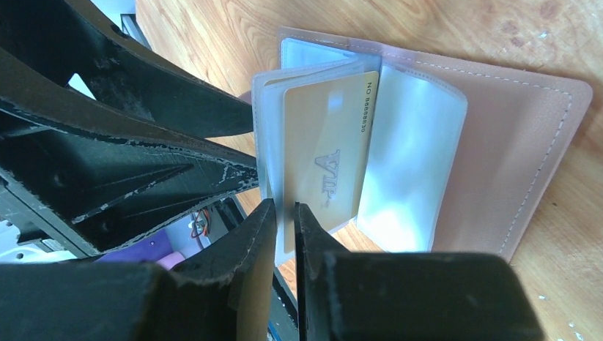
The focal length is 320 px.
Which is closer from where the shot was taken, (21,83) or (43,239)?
(21,83)

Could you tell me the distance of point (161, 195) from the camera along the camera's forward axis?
13.9cm

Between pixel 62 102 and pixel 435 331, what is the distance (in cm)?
11.9

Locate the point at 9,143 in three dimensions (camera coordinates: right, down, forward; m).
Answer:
(-0.092, -0.009, 0.097)

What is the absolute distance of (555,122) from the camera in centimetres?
10.4

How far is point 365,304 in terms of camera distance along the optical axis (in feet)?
0.101

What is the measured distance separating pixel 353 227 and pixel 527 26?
137mm

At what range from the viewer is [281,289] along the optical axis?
33.2 cm

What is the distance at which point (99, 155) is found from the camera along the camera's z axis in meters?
0.117

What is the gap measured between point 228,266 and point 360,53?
4.81 inches

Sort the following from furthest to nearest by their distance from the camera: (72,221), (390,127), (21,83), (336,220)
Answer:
(336,220), (390,127), (72,221), (21,83)

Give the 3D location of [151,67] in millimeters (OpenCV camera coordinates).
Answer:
(-71, -49, 147)

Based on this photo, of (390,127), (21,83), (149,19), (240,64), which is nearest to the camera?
(21,83)

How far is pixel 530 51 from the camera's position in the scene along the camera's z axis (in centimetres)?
10.4

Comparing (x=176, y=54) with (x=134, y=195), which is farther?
(x=176, y=54)

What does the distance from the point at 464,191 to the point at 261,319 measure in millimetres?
99

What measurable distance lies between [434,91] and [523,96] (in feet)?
0.100

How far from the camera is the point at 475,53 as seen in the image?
0.117 meters

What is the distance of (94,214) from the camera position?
0.404 ft

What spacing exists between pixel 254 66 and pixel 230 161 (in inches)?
5.03

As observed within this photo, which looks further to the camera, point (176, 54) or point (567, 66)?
point (176, 54)

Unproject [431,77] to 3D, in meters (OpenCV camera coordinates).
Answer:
(0.054, -0.039, 0.132)

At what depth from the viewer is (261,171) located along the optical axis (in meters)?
0.139
